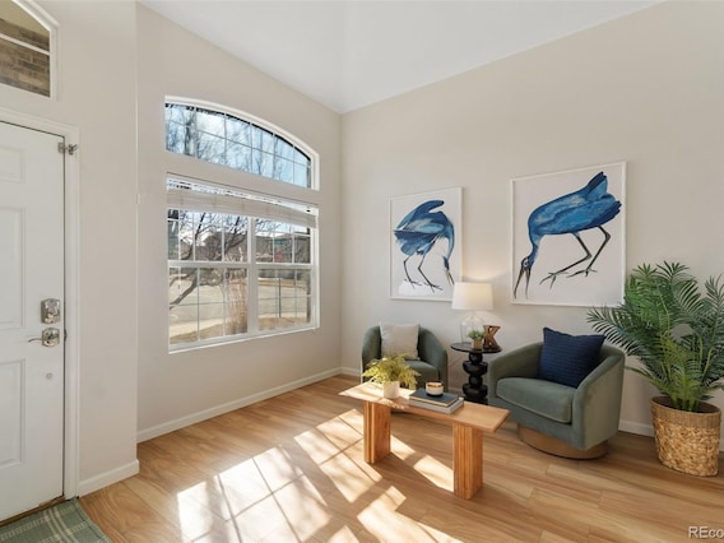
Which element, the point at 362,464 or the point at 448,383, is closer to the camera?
the point at 362,464

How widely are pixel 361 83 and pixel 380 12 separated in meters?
1.06

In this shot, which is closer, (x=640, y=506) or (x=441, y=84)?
(x=640, y=506)

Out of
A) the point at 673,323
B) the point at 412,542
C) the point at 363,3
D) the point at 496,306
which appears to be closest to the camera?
the point at 412,542

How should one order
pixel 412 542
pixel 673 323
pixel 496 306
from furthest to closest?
pixel 496 306 > pixel 673 323 > pixel 412 542

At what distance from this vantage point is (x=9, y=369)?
6.48ft

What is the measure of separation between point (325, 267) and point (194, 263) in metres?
1.75

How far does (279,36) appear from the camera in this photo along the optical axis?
344 cm

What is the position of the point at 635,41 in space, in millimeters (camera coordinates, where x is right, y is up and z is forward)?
(2369, 1994, 3071)

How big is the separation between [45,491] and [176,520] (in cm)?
84

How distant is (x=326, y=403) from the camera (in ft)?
12.4

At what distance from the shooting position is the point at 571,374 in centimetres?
284

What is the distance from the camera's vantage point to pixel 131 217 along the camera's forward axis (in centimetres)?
246

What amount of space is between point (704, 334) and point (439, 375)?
6.66 ft

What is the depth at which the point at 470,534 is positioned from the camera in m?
1.85

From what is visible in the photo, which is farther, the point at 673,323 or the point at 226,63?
the point at 226,63

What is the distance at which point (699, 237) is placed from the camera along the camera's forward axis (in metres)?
2.83

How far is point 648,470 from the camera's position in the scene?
247 cm

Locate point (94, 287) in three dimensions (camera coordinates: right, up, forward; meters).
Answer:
(-1.71, -0.10, 2.28)

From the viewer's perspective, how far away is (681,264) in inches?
114

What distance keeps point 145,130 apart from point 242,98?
1.16 metres

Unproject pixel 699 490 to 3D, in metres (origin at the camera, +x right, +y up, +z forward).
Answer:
(2.12, -1.38, 2.23)

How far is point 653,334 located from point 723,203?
1182 millimetres
